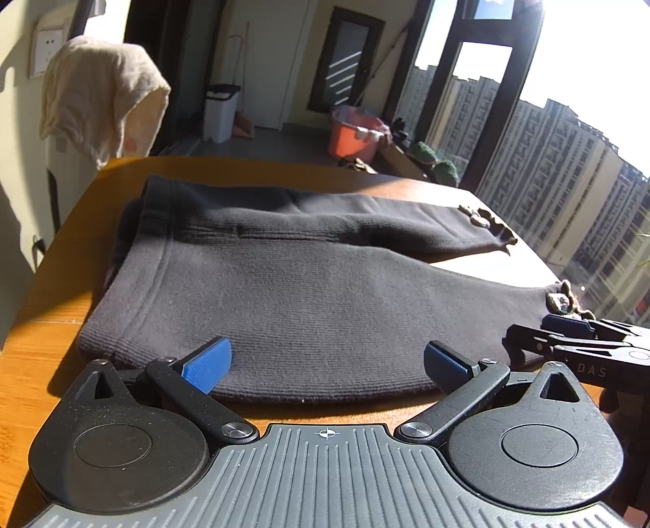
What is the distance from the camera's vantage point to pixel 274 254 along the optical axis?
217mm

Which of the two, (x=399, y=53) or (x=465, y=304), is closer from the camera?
(x=465, y=304)

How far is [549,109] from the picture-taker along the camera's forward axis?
900 mm

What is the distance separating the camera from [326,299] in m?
0.200

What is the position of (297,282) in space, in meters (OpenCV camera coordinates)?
(-0.019, 0.009, 0.204)

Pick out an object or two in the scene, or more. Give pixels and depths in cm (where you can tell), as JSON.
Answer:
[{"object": "cream towel", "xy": [98, 94], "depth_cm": 25.4}, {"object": "wooden table", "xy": [53, 353]}]

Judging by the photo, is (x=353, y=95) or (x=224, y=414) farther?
(x=353, y=95)

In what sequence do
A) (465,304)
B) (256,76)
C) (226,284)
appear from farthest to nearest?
(256,76), (465,304), (226,284)

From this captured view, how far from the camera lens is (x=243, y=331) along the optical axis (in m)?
0.162

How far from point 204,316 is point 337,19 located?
2.606 meters

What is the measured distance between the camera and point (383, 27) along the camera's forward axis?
73.83 inches

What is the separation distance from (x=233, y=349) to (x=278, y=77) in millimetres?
2470

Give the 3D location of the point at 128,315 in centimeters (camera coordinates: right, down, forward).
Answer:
(-10.6, 2.5, 13.7)

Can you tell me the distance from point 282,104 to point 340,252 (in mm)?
2406

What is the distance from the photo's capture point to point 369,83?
221.1 cm

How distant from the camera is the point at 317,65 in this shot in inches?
81.48

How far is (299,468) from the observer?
0.048 meters

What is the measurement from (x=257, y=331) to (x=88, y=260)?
14.5cm
